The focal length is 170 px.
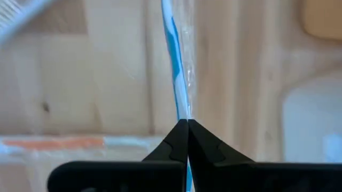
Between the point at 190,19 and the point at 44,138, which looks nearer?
the point at 44,138

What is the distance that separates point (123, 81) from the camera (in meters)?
0.133

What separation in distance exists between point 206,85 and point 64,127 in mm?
121

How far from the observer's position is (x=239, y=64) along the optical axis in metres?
0.175

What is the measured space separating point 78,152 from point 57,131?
22mm

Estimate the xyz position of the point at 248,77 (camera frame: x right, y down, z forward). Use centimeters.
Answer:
(8.2, -2.0, 18.2)

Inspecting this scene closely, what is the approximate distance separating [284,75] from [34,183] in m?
0.260

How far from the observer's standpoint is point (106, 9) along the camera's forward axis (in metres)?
0.119

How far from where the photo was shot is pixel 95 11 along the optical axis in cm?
11.7

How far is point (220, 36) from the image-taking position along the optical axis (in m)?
0.160

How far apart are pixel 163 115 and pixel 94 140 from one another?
2.32 inches

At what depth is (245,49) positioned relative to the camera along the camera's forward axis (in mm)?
174

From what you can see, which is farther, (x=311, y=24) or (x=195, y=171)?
(x=311, y=24)

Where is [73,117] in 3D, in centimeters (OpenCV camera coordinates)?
(-7.0, 1.5, 12.5)

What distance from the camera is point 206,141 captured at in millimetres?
75

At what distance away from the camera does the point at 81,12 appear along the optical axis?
0.379 feet

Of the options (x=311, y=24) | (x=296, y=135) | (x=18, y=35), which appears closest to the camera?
(x=18, y=35)
